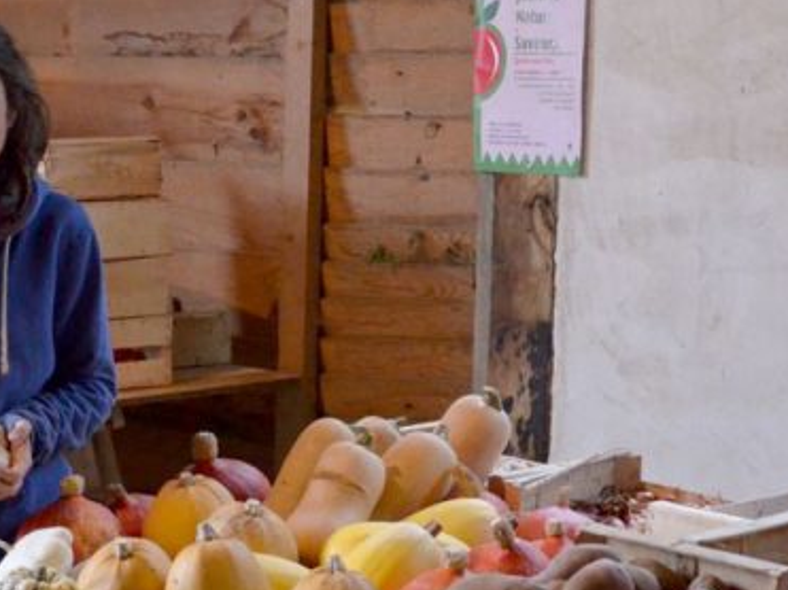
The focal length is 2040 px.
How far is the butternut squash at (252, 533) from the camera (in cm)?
338.1
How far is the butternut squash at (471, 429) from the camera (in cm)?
387.5
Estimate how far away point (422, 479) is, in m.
3.676
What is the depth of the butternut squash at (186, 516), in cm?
352.7
